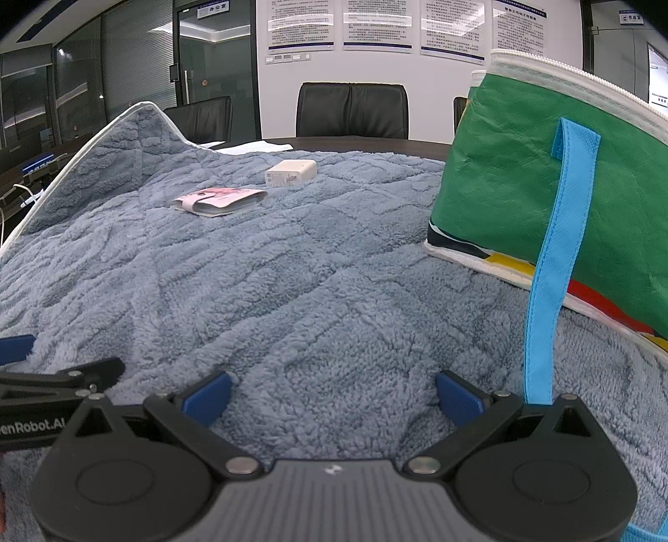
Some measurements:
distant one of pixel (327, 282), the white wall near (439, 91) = white wall near (439, 91)
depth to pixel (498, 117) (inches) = 4.9
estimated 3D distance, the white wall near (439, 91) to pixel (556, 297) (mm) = 2820
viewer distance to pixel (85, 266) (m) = 0.204
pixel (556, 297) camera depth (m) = 0.110
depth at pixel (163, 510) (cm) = 3.9
